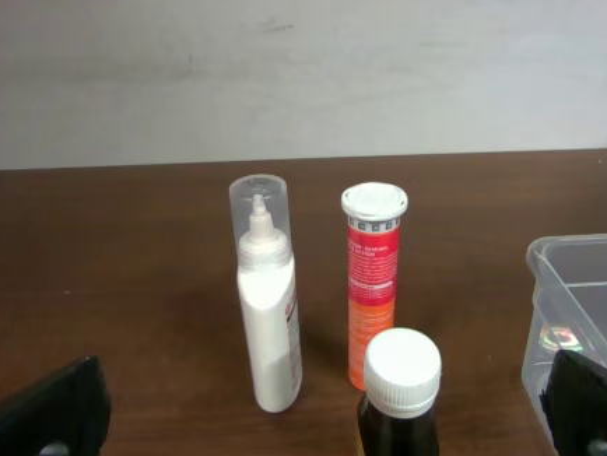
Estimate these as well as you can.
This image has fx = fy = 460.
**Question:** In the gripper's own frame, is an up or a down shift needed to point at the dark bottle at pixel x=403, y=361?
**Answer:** To aim directly at the dark bottle at pixel x=403, y=361, the end effector must shift, in its own frame, down.

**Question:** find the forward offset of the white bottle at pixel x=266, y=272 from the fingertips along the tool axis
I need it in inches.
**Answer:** Estimated 5.3 inches.

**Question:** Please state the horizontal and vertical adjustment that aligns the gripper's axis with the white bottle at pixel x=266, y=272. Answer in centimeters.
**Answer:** Move the gripper 3.4 centimeters to the left and 6.1 centimeters down.

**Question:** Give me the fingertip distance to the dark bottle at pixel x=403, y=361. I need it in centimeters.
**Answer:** Something like 8.8 centimeters.

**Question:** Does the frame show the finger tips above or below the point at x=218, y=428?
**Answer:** In the frame, the finger tips are above the point at x=218, y=428.

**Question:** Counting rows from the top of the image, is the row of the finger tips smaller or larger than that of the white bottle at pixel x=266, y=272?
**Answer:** The row number is larger for the finger tips.

